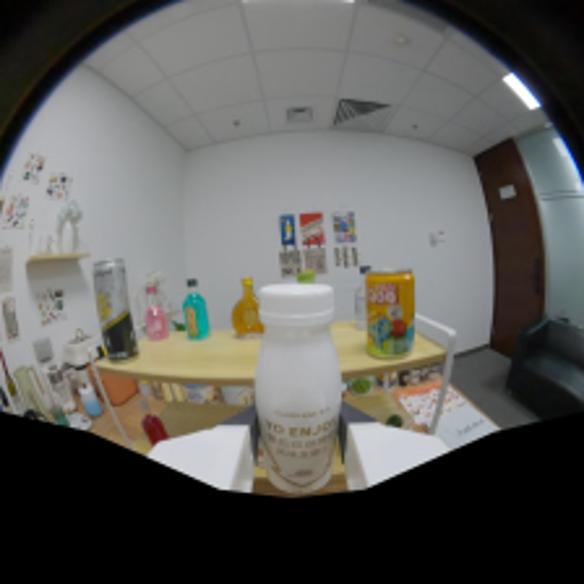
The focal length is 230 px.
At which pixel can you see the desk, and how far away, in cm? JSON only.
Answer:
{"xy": [196, 363], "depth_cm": 25.4}

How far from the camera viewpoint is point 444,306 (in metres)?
2.052

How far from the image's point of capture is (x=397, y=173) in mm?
1904

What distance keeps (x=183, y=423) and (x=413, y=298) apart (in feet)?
1.452

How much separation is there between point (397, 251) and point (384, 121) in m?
1.356

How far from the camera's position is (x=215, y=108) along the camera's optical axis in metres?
1.318

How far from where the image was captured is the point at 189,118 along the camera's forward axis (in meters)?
1.366

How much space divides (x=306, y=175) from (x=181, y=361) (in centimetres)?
207.3

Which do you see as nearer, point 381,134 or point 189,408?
point 189,408

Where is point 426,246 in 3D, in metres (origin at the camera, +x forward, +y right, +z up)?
(1.985, 1.355, 0.478)

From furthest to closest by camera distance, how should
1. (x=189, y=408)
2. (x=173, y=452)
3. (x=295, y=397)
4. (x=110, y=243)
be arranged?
(x=110, y=243), (x=189, y=408), (x=295, y=397), (x=173, y=452)

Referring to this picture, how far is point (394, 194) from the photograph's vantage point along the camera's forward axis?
6.341ft

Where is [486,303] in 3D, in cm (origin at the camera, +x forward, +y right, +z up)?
(204.1, 241.3, -12.6)

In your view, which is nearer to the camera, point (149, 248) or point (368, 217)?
point (149, 248)

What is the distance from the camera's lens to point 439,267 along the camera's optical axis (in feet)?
6.579

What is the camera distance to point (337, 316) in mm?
2083

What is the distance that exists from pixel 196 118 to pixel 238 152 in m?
0.608

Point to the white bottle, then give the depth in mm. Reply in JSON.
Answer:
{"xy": [298, 384], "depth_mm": 91}

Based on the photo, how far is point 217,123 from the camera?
1562mm
